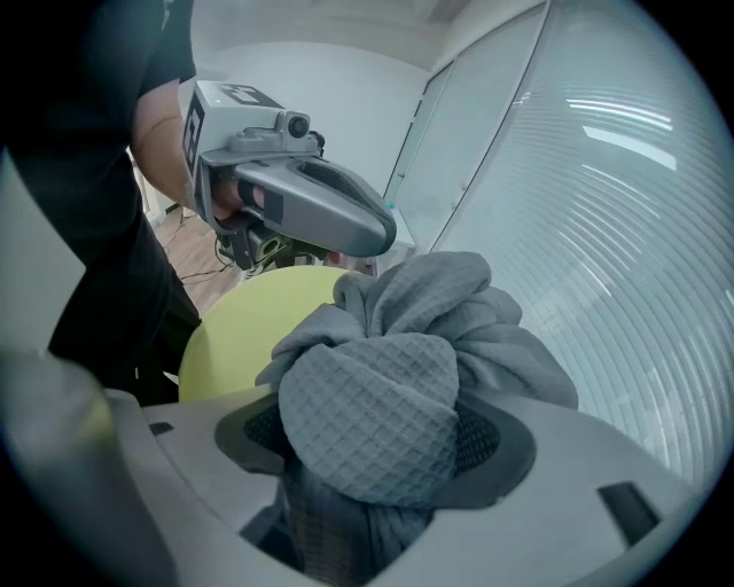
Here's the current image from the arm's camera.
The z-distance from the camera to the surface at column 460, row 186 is 67.3 centimetres.
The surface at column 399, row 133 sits 181.2 centimetres from the camera.
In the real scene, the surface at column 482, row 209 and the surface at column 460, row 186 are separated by 20.4 centimetres, point to point.
